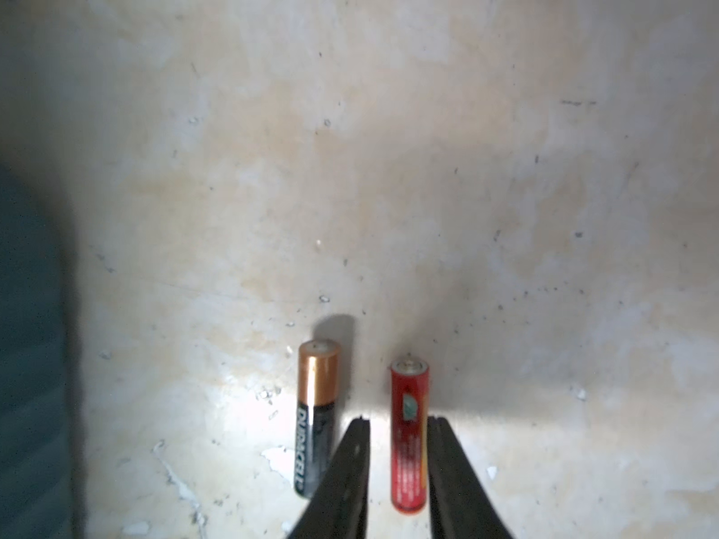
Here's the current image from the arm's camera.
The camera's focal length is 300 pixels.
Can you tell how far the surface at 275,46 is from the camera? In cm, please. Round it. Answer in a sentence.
It's 10 cm away.
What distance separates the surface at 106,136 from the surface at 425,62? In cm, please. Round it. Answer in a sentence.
My estimate is 11 cm.
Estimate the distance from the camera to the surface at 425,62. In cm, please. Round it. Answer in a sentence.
It's roughly 10 cm from the lens.
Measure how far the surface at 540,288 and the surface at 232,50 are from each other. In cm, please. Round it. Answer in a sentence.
The distance is about 13 cm.
